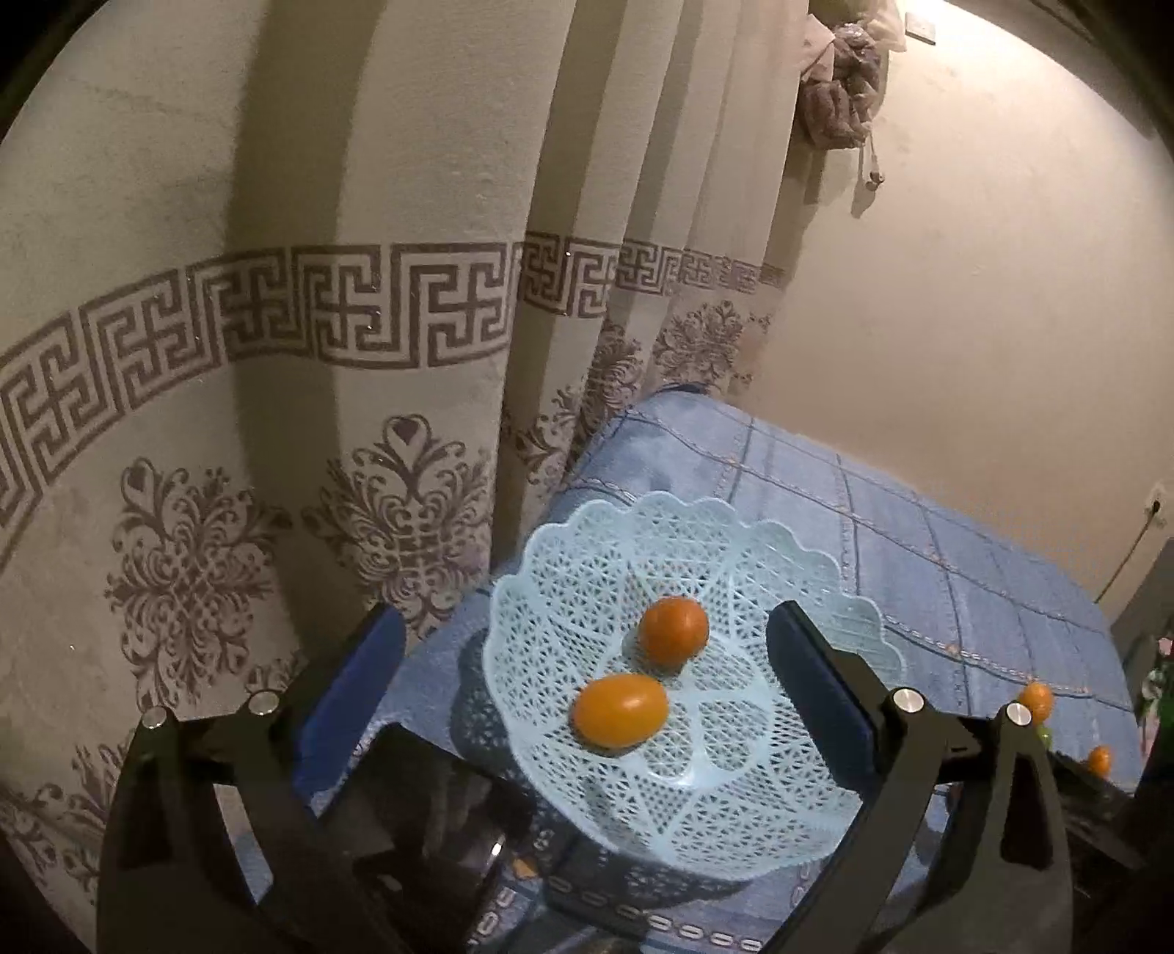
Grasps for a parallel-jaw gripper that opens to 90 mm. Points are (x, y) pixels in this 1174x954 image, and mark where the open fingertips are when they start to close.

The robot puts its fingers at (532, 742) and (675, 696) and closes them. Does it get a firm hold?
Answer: No

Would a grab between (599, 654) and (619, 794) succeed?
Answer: Yes

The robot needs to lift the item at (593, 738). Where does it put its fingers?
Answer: [[559, 685], [671, 751]]

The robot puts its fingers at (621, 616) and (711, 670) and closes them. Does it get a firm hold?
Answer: Yes

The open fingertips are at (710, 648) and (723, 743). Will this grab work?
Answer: No

